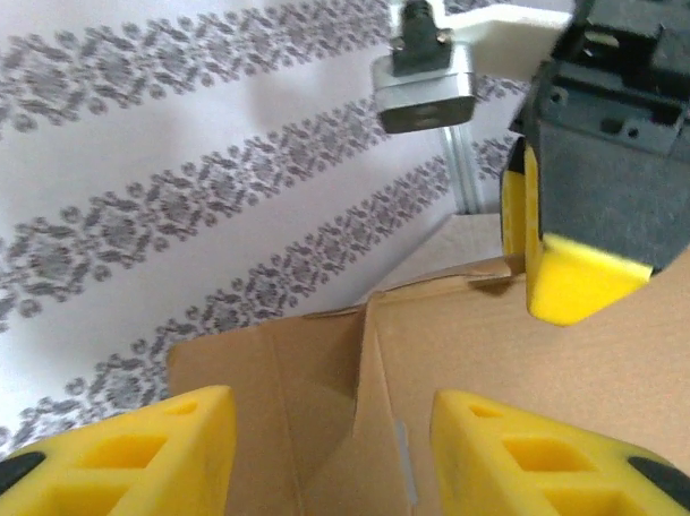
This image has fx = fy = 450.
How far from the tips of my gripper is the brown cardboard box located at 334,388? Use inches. 4.2
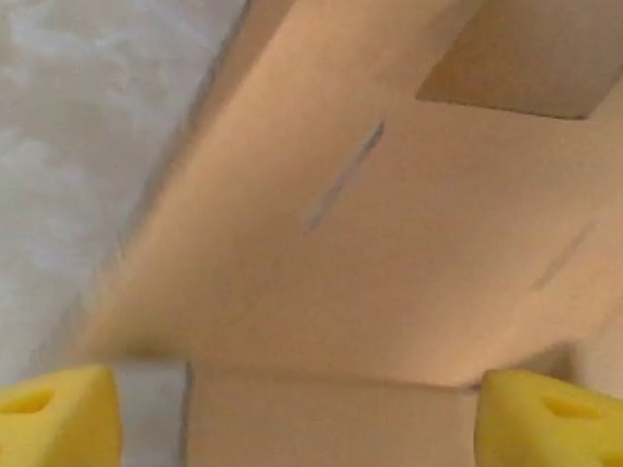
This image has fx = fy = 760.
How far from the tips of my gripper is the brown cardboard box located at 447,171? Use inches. 6.5
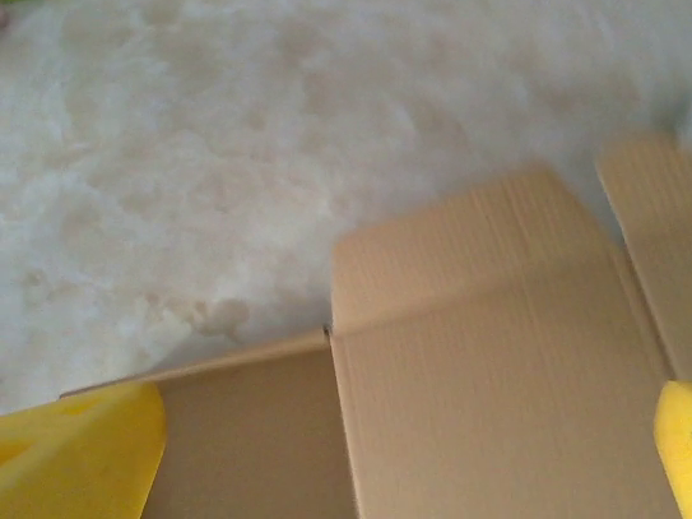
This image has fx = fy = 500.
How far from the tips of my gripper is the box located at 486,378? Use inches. 5.6
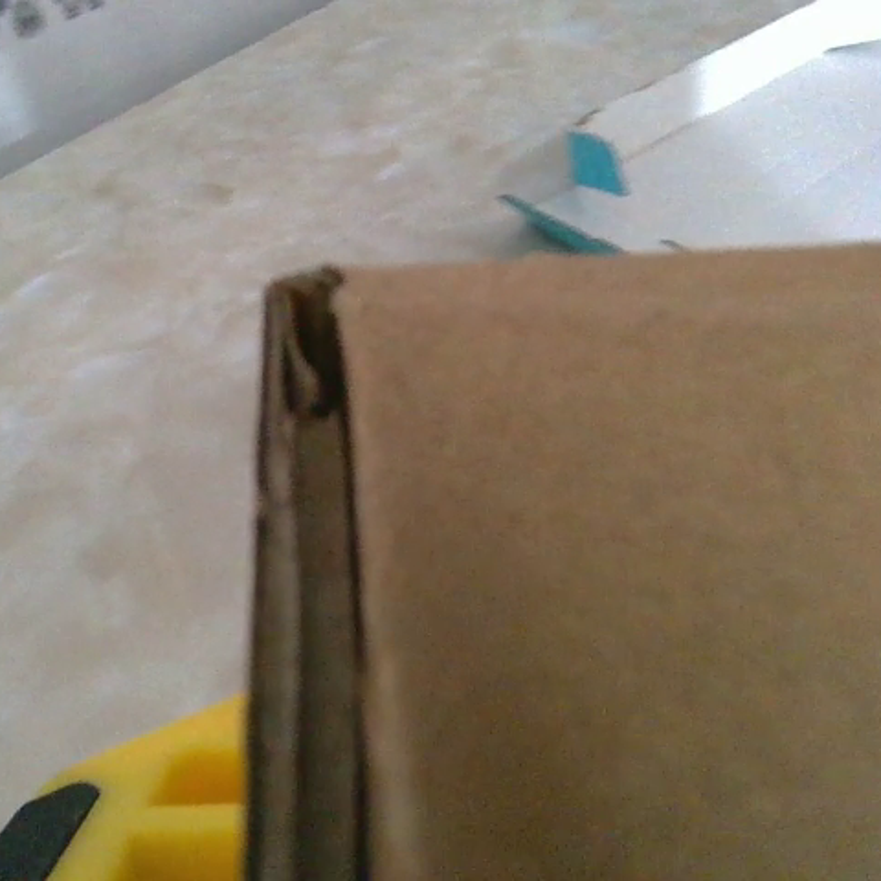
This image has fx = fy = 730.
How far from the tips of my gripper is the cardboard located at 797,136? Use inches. 13.8
